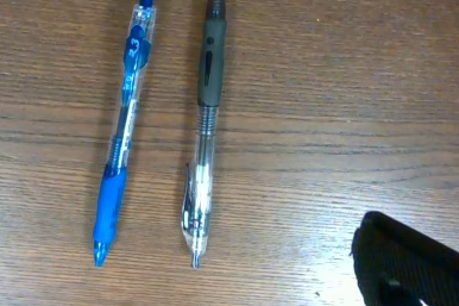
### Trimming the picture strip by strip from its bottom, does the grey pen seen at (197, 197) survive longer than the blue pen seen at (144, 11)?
no

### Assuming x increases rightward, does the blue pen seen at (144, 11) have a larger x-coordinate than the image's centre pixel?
no

